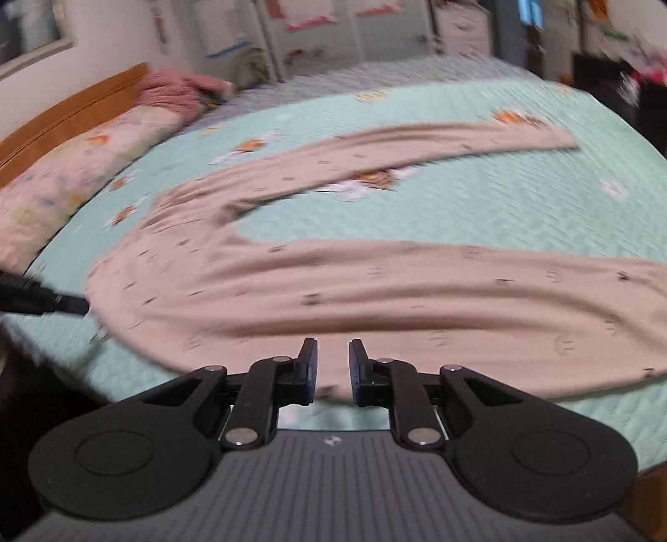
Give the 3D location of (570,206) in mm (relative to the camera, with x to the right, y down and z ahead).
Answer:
(266, -77, 272)

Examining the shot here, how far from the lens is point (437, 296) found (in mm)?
230

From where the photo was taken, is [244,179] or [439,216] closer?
[439,216]

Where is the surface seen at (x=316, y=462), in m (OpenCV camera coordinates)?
(-0.004, 0.033, 0.047)

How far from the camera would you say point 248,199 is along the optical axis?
0.421m

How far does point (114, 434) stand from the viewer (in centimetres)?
4.4

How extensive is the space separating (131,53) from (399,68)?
1926 millimetres

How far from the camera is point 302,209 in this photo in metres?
0.382

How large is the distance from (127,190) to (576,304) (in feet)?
3.303

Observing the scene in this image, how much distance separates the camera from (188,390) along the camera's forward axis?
0.071 m

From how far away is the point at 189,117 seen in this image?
4.145ft

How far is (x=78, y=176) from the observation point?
760 mm

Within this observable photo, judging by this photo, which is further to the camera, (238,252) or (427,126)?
(427,126)

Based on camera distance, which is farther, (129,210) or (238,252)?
(129,210)

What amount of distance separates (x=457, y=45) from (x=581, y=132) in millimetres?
1970

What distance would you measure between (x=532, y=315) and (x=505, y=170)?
243 millimetres

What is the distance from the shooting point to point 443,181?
1.177 feet

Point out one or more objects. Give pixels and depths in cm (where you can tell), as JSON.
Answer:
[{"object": "floral pillow", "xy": [79, 175], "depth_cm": 76.5}, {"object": "wooden headboard", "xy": [70, 106]}, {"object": "mint quilt", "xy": [479, 217], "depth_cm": 29.4}]
